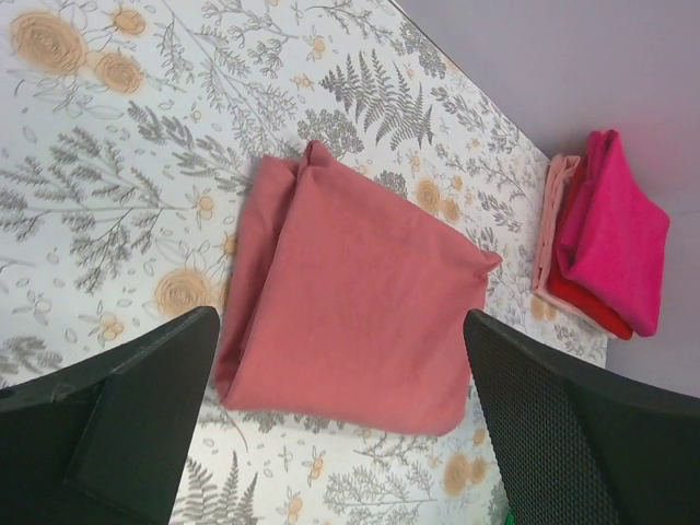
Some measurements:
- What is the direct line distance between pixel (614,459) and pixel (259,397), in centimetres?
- 25.7 cm
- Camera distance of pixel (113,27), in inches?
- 11.5 in
